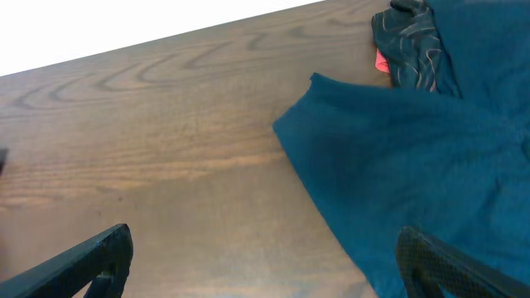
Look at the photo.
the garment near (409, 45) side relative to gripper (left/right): Right.
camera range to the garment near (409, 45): 16.3in.
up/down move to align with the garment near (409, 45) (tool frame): Up 1.8in.
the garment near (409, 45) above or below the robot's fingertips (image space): Above.
